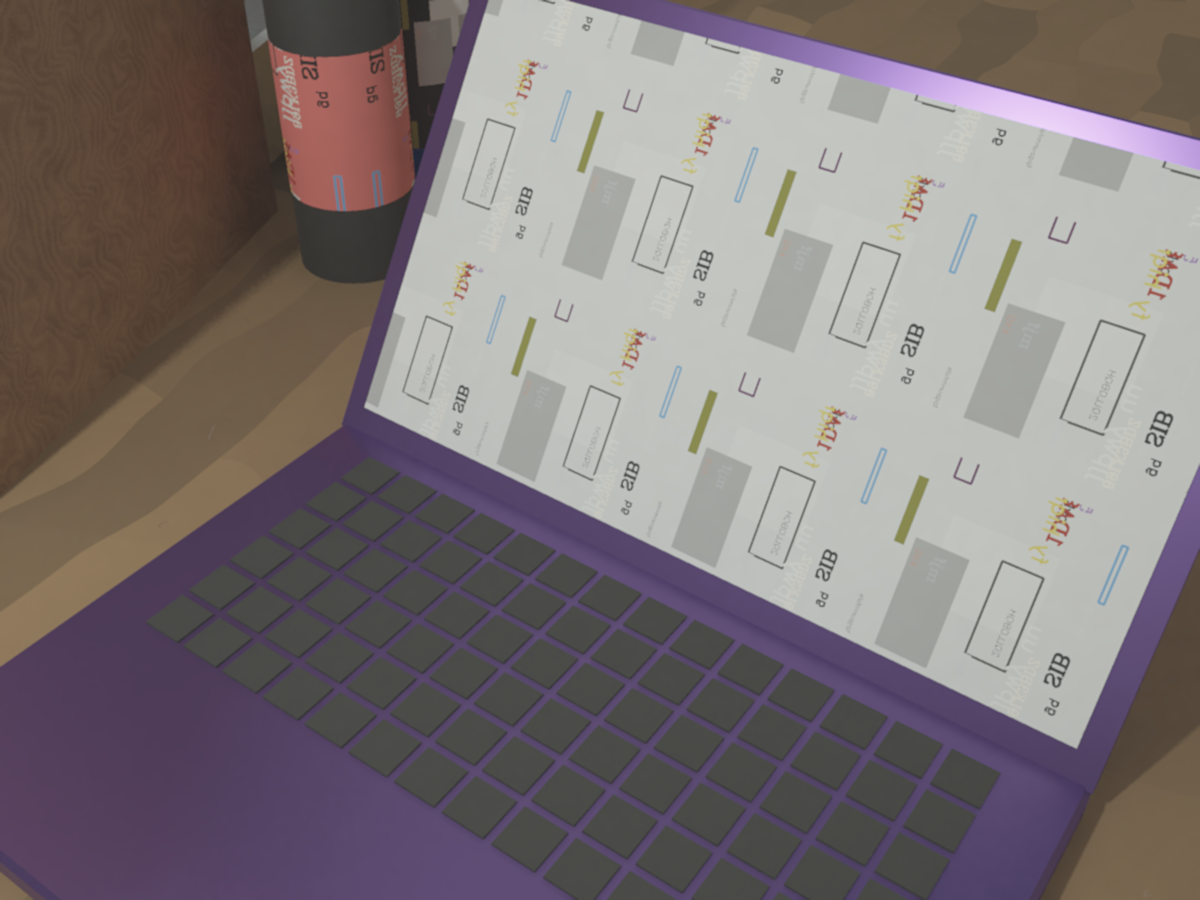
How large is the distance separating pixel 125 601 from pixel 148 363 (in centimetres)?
16.6

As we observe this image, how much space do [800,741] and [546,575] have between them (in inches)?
4.33

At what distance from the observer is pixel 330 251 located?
64.3cm

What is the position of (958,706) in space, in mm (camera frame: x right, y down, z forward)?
(114, 82, 425)

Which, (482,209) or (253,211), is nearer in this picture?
(482,209)

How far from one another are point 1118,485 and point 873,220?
0.375ft

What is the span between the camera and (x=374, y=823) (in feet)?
1.292

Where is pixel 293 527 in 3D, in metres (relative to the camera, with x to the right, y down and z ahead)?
(-0.114, 0.029, 0.494)

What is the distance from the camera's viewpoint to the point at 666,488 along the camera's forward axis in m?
0.474

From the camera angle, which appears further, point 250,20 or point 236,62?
point 250,20

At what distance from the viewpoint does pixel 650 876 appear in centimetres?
38.0

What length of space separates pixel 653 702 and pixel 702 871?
0.063 meters

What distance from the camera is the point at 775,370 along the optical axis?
45.3 centimetres

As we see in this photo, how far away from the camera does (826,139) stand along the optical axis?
0.444 metres

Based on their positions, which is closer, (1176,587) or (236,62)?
(1176,587)

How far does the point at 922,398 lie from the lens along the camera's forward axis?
429 millimetres

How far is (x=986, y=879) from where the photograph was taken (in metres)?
0.381
